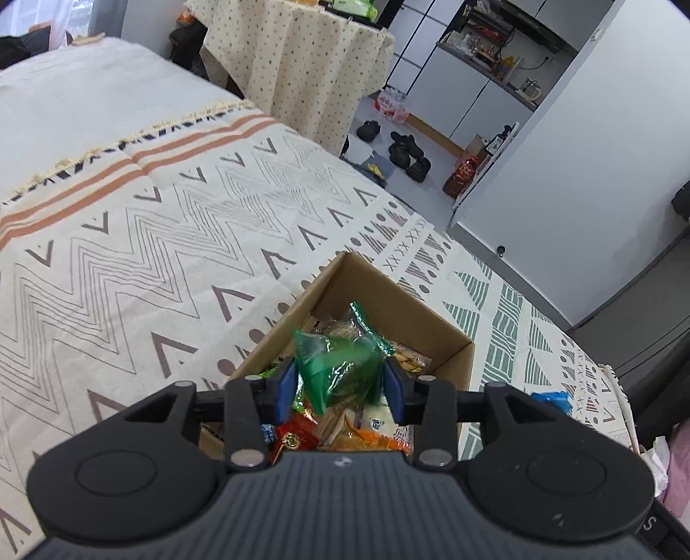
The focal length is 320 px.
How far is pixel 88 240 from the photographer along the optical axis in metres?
0.272

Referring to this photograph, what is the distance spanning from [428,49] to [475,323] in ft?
9.683

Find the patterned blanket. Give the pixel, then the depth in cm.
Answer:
[130, 241], 29.8 cm

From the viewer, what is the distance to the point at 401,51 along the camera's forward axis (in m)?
2.420

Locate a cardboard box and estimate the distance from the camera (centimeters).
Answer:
(390,302), 29.2 centimeters

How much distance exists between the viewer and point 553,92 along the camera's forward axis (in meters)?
0.985

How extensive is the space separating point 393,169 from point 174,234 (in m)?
1.542

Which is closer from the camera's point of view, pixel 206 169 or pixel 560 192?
pixel 206 169

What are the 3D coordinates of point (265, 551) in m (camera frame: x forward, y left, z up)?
(0.035, 0.012, -0.040)

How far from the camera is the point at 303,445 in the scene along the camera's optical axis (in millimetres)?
210

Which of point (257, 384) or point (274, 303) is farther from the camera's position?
point (274, 303)

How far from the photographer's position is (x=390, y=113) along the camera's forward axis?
2.175m

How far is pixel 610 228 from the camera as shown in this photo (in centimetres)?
108.4

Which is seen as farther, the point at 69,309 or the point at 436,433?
the point at 69,309

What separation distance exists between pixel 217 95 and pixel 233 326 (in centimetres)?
54.8

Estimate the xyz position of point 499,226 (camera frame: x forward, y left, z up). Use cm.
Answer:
(140.8, -76.5, 28.6)

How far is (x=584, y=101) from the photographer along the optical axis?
2.820 feet

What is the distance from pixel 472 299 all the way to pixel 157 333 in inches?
17.59

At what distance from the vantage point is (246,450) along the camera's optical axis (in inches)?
2.42
